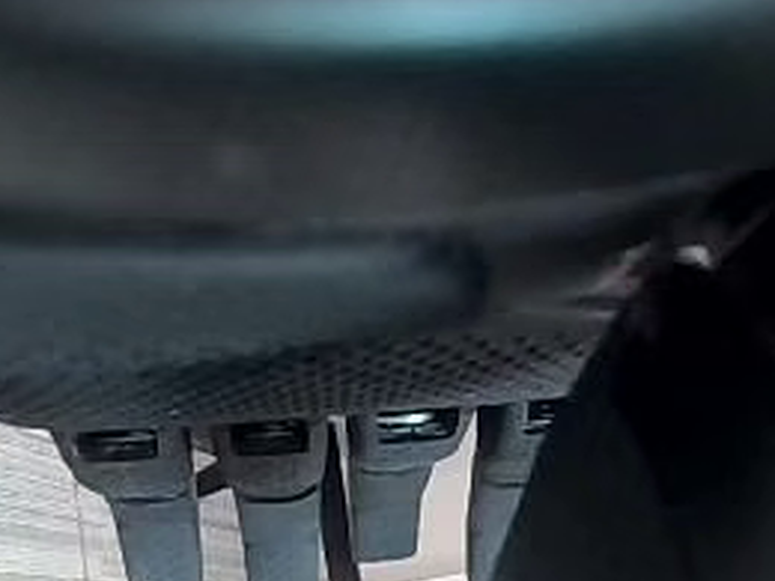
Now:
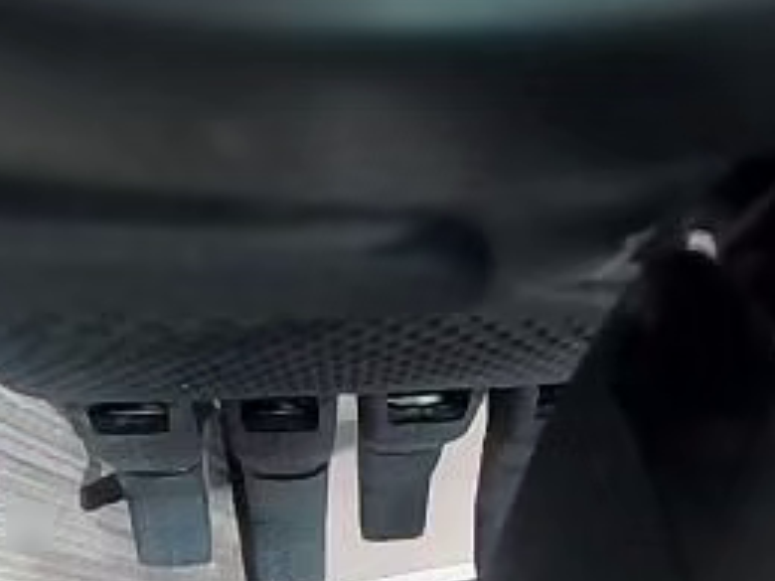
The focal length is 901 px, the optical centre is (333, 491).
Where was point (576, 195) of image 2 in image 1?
on the gripper
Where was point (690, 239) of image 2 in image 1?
on the gripper
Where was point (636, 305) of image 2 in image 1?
on the gripper
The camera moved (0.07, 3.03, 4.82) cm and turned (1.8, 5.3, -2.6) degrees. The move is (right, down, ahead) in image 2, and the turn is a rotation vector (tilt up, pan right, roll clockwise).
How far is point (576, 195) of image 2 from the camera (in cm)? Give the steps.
In image 1: it moves with the camera, so can't triangulate
Estimated depth ≈ 5.7 cm
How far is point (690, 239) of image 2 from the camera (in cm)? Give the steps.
In image 1: it moves with the camera, so can't triangulate
Estimated depth ≈ 6.0 cm
